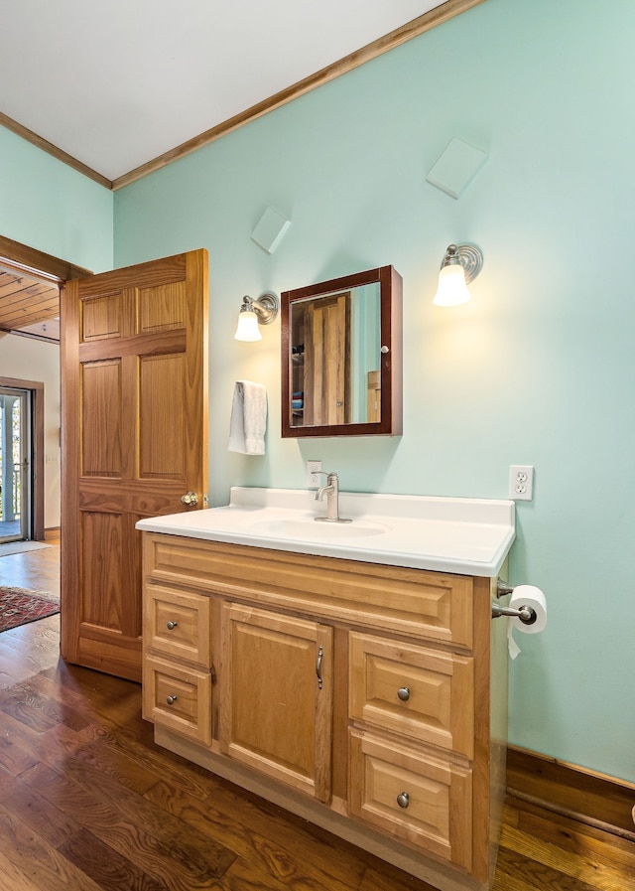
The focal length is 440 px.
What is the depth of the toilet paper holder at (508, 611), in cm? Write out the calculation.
Edge pixels: (492, 607), (537, 616)
Physical size ≈ 11.2 cm
Size in the image = sqrt((537 - 492)^2 + (616 - 607)^2) = 46 px
Distance = focal length * physical size / size in the image = 440 * 11.2 / 46 = 107.1 cm
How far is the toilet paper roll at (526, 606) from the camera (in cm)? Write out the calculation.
Edge pixels: (516, 586), (514, 659)
Physical size ≈ 17.7 cm
Size in the image = sqrt((516 - 514)^2 + (659 - 586)^2) = 73 px
Distance = focal length * physical size / size in the image = 440 * 17.7 / 73 = 106.7 cm
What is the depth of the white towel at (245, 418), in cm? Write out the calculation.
Edge pixels: (252, 382), (245, 455)
Physical size ≈ 31.8 cm
Size in the image = sqrt((252 - 245)^2 + (455 - 382)^2) = 73 px
Distance = focal length * physical size / size in the image = 440 * 31.8 / 73 = 191.7 cm
